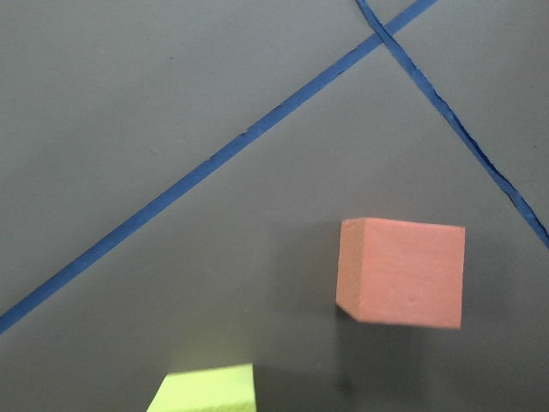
estimated depth of the point at x=48, y=124: 11.2 in
the point at x=272, y=348 distance to camera: 11.2 in
the point at x=48, y=124–the point at x=437, y=160 distance: 11.4 in
